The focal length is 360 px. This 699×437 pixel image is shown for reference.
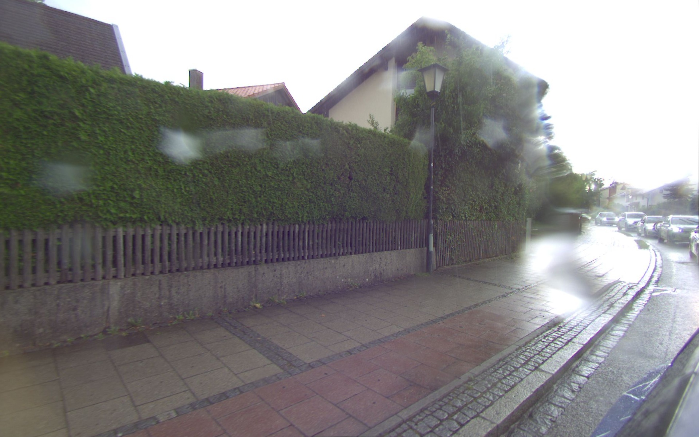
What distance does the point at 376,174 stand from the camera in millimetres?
6264

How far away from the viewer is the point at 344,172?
5797mm

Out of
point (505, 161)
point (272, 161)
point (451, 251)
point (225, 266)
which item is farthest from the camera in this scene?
point (505, 161)

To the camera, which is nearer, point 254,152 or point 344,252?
point 254,152

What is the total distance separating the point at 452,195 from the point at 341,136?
358 cm

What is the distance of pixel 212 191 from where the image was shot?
4.37 meters

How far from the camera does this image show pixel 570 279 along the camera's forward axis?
7496mm

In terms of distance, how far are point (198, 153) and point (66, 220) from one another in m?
1.44

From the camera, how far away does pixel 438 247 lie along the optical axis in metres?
7.87

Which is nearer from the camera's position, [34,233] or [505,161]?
[34,233]

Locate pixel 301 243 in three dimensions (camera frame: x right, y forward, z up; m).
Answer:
(-0.64, 5.37, -0.42)

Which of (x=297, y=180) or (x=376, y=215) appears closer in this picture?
(x=297, y=180)

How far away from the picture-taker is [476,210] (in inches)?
363

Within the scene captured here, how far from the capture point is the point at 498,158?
31.4 feet

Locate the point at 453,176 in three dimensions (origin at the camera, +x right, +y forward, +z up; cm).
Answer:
(243, 814, 82)

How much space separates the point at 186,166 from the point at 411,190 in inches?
164

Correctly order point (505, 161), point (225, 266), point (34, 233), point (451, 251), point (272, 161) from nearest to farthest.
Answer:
1. point (34, 233)
2. point (225, 266)
3. point (272, 161)
4. point (451, 251)
5. point (505, 161)

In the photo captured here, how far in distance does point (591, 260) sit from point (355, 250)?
8.57 m

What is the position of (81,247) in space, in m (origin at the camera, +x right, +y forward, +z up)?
(-2.67, 3.66, -0.33)

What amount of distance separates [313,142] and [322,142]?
19cm

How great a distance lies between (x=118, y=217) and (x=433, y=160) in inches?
242

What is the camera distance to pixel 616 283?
289 inches

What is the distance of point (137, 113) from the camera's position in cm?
384
